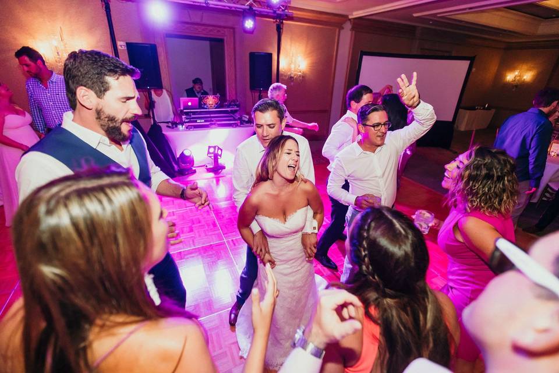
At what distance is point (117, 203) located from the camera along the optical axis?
27.6 inches

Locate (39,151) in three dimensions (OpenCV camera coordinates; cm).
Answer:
(-126, -18, 133)

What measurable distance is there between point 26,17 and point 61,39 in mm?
563

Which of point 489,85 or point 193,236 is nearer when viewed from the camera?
point 193,236

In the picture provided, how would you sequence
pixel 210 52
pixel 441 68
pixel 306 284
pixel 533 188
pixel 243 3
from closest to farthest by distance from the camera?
1. pixel 306 284
2. pixel 533 188
3. pixel 243 3
4. pixel 441 68
5. pixel 210 52

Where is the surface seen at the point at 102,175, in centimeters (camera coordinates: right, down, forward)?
(-53, -3, 76)

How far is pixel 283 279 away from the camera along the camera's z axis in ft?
6.46

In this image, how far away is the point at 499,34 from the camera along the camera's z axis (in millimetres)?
9695

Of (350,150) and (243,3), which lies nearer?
(350,150)

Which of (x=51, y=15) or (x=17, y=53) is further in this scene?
(x=51, y=15)

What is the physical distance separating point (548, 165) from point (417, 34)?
6671 mm

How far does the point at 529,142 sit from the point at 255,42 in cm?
596

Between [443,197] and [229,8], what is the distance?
234 inches

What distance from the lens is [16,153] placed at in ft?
11.6

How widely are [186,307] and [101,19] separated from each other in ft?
19.6

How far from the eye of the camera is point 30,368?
2.23 ft

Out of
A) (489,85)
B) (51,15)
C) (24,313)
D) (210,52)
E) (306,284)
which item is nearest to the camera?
(24,313)

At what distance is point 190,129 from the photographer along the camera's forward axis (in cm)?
546

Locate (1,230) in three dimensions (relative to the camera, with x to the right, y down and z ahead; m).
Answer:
(-3.89, 0.62, 3.54)

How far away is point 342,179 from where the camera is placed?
2.57 metres

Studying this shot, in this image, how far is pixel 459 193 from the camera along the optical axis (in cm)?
164

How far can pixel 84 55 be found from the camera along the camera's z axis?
146 cm

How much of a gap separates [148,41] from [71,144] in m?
5.42
